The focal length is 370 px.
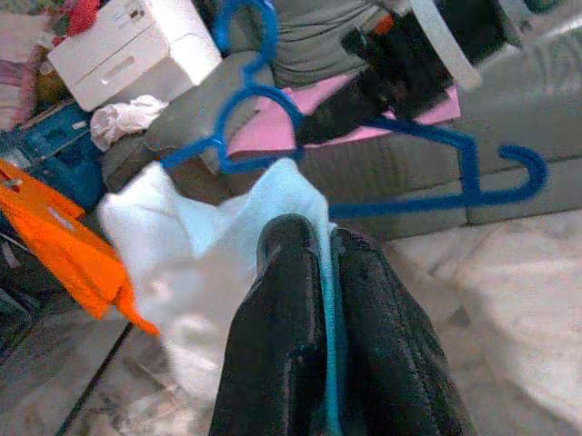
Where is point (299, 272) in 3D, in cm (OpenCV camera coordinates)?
(0.1, 1.0, 6.6)

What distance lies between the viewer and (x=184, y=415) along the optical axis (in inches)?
35.53

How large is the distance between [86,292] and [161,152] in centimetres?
40.1

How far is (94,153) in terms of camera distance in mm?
1099

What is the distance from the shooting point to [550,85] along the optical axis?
2.205ft

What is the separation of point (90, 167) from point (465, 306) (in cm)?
107.8

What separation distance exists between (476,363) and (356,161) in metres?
0.48

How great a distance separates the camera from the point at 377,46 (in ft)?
0.68

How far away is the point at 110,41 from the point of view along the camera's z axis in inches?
38.84

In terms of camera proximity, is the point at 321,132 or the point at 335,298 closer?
the point at 335,298

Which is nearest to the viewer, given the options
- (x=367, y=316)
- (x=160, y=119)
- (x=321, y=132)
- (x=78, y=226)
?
(x=367, y=316)

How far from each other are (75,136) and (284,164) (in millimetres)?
1161

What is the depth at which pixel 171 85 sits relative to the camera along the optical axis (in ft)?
3.48

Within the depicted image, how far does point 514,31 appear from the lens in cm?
17.7

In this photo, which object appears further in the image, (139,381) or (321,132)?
(139,381)

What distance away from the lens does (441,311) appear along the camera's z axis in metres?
0.84

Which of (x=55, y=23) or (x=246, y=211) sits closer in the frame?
(x=246, y=211)

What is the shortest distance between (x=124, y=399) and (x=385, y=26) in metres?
1.15

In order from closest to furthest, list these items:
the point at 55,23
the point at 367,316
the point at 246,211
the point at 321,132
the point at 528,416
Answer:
the point at 367,316 → the point at 246,211 → the point at 321,132 → the point at 528,416 → the point at 55,23

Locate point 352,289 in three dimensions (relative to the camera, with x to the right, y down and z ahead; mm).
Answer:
(11, 13, 67)

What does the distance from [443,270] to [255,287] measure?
3.034 feet

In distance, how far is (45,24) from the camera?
115.0 centimetres

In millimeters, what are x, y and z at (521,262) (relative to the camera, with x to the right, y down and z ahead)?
(530, 104, 843)
